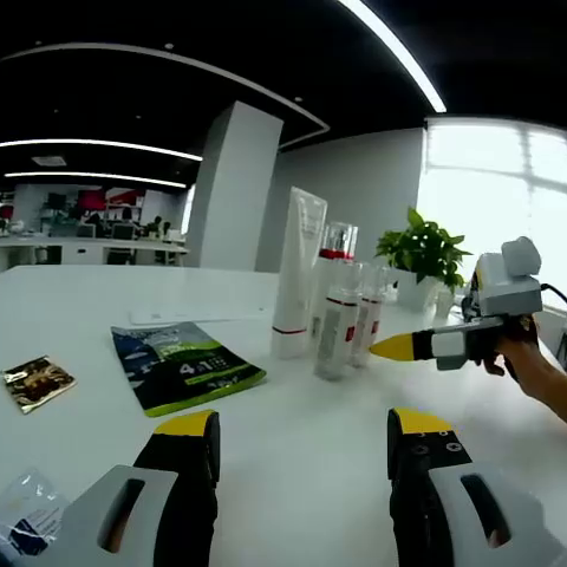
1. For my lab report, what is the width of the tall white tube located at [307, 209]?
roughly 3.6 cm
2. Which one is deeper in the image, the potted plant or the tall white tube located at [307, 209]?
the potted plant
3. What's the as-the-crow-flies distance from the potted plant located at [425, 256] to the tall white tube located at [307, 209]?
roughly 71.0 cm
